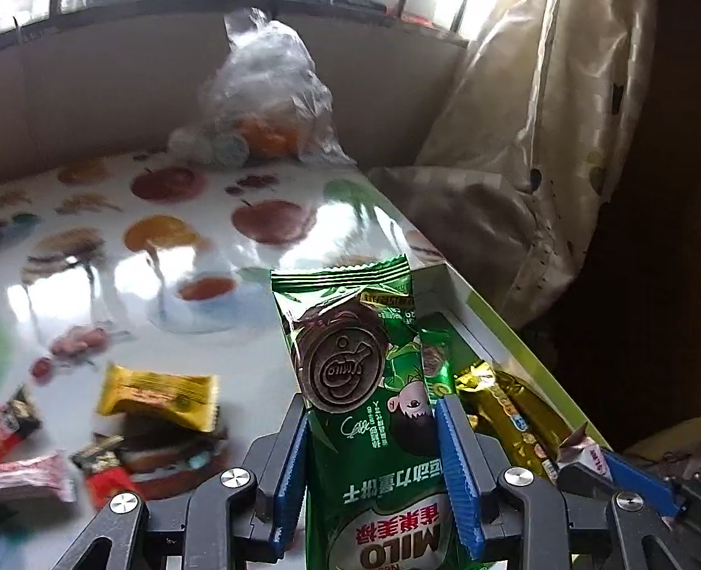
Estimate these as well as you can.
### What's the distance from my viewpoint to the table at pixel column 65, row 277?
27.3 cm

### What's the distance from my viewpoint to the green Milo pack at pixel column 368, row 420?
10.6 cm

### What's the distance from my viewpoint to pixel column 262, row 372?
25.4 cm

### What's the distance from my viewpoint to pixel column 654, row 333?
68.0 cm

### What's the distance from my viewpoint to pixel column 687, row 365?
59.2 cm

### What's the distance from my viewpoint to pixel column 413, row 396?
11.2 cm

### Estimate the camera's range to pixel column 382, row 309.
13.2 cm

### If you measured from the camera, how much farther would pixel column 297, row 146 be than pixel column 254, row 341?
17.8 cm

